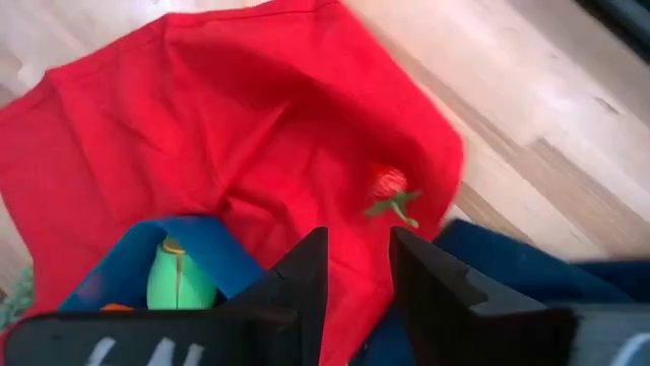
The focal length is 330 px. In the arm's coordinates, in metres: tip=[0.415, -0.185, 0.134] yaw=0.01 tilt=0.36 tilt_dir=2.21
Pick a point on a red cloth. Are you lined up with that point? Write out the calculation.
Red cloth: at (229, 116)
Where the gripper would land: (384, 202)
Gap right in the image: about -0.116 m
Gap up in the image: about 0.059 m
Image right, in the arm's axes = (cos(yaw), sin(yaw)) = (cos(0.01), sin(0.01)) = (1.000, 0.010)
Image up, in the arm's axes = (-sin(yaw), cos(yaw)) = (-0.010, 1.000)
Move = gap right * image right + gap up * image up = -0.116 * (1.000, 0.010) + 0.059 * (-0.010, 1.000) = (-0.117, 0.058) m
New position = tip + move = (0.415, -0.185) + (-0.117, 0.058) = (0.298, -0.127) m
Length of the move = sqrt((-0.117)^2 + 0.058^2) = 0.131 m
Lined up (within 0.02 m)? 0.131 >= 0.02, so no
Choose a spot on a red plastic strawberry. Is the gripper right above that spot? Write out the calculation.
Red plastic strawberry: at (391, 196)
Where the gripper would land: (384, 202)
Gap right in the image: about 0.004 m
Gap up in the image: about 0.004 m
Image right, in the arm's axes = (cos(yaw), sin(yaw)) = (cos(0.01), sin(0.01)) = (1.000, 0.010)
Image up, in the arm's axes = (-sin(yaw), cos(yaw)) = (-0.010, 1.000)
Move = gap right * image right + gap up * image up = 0.004 * (1.000, 0.010) + 0.004 * (-0.010, 1.000) = (0.004, 0.004) m
New position = tip + move = (0.415, -0.185) + (0.004, 0.004) = (0.419, -0.181) m
Length of the move = sqrt(0.004^2 + 0.004^2) = 0.006 m
Lined up (within 0.02 m)? 0.006 < 0.02, so yes
